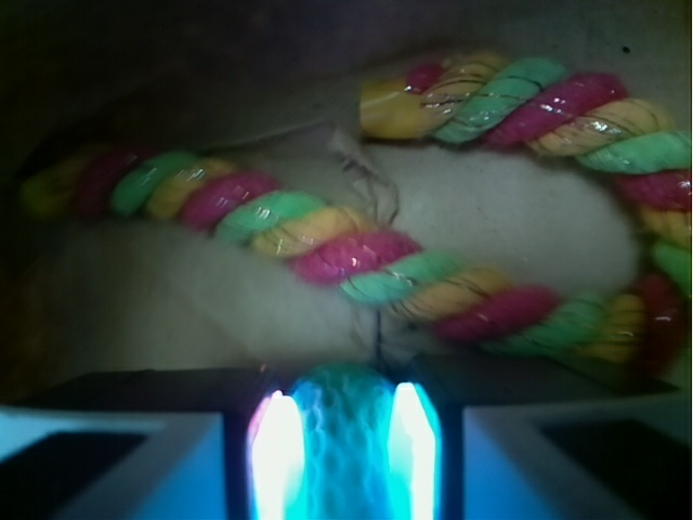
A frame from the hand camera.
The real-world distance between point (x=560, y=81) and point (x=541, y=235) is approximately three centimetres.
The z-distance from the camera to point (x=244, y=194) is eight centimetres.
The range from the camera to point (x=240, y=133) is nine centimetres.
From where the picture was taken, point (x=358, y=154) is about eight centimetres away.
